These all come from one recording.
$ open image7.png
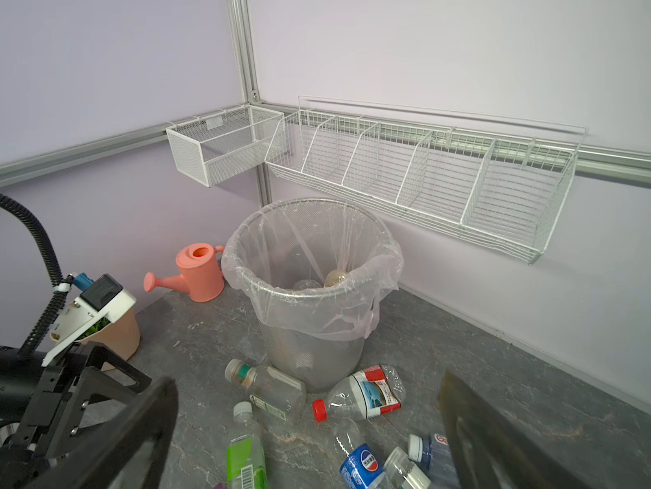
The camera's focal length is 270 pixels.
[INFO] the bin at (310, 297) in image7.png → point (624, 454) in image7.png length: 57.7cm
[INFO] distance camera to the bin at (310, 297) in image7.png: 36.9cm
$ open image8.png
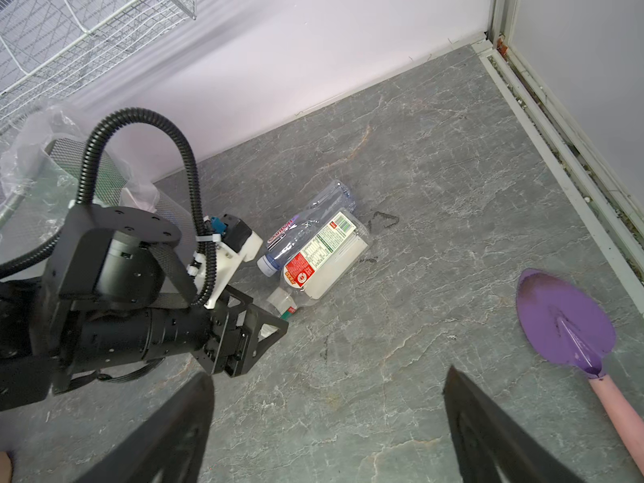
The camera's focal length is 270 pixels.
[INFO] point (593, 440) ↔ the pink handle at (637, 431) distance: 3.7cm
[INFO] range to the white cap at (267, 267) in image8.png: 43.0cm
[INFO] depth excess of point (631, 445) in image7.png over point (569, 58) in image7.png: 9.8cm
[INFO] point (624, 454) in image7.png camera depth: 49.1cm
